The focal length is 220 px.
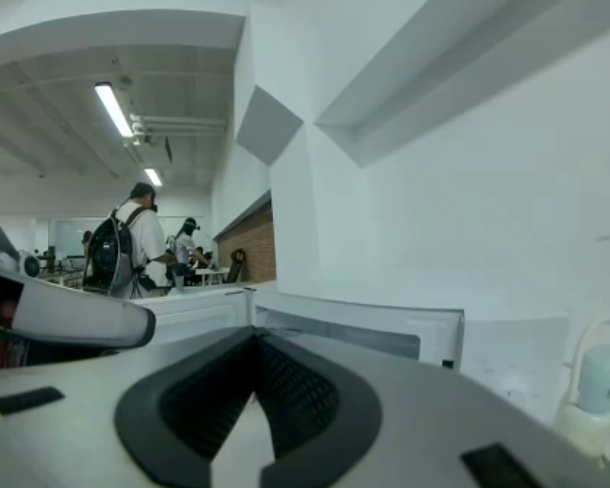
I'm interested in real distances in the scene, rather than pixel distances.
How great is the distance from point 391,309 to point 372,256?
1.487 feet

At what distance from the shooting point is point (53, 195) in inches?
98.05

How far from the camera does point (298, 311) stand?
1.076 ft

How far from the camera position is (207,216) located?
4066mm

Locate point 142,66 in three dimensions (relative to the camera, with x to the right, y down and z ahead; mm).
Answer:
(-1593, -1822, 1415)

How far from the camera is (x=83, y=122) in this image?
6.219ft

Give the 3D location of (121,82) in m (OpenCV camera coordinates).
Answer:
(-1.801, -1.640, 1.376)

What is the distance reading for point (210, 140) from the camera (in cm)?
296.5

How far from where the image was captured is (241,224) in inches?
93.27

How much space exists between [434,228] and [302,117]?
0.479 metres

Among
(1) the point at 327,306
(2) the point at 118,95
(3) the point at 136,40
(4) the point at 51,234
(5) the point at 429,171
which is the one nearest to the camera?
(1) the point at 327,306

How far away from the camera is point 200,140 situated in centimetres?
291.3

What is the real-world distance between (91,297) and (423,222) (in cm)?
59.7

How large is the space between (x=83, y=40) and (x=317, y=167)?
124.0 cm

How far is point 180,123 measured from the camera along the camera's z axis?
85.88 inches

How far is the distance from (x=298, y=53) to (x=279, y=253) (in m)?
0.775

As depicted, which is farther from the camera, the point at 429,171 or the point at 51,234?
the point at 51,234

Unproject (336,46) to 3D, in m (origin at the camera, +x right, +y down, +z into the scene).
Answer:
(0.113, -0.524, 0.468)

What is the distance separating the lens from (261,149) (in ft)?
2.824

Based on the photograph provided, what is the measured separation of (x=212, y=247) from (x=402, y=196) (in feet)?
13.416

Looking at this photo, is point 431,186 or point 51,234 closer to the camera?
point 431,186

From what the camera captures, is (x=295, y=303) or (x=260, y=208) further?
(x=260, y=208)

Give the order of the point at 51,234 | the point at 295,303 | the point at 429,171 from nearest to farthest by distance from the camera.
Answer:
the point at 295,303 < the point at 429,171 < the point at 51,234
